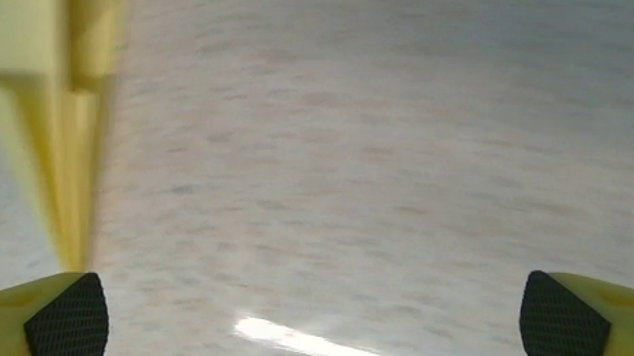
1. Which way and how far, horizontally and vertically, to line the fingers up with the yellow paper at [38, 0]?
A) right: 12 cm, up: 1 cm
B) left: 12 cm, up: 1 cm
B
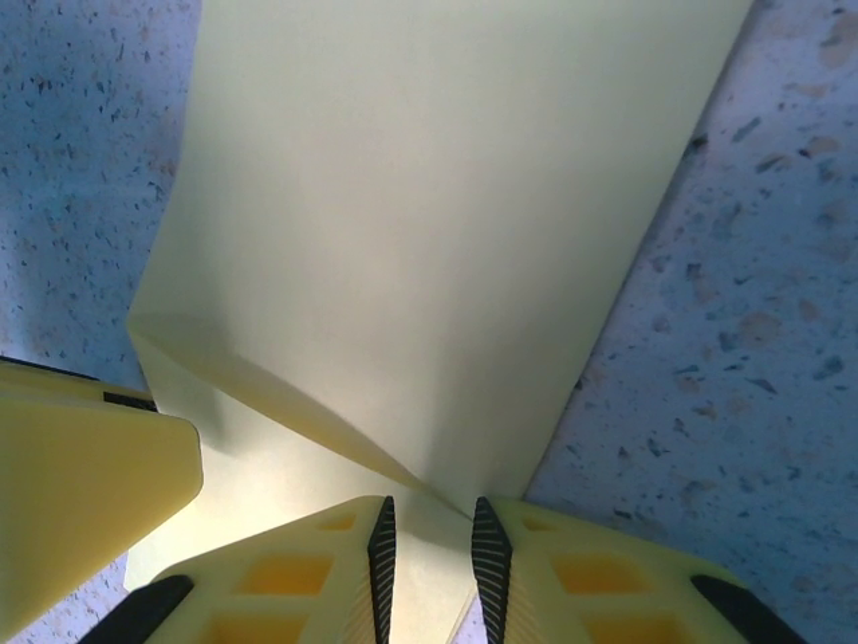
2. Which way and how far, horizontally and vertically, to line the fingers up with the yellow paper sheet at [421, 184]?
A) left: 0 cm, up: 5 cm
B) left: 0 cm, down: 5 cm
A
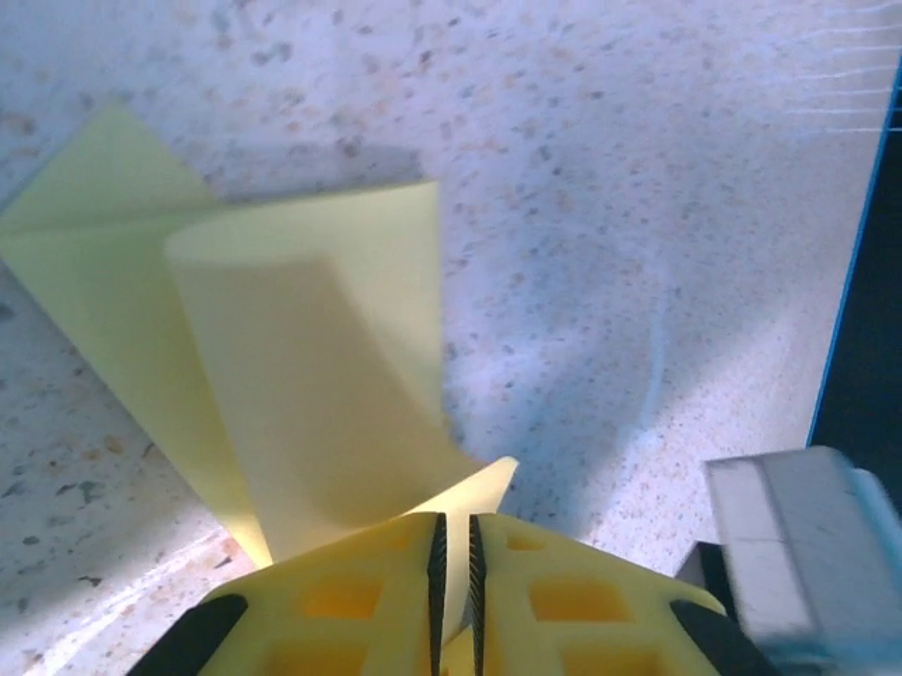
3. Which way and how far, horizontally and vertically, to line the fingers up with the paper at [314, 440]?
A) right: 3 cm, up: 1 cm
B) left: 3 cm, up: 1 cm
B
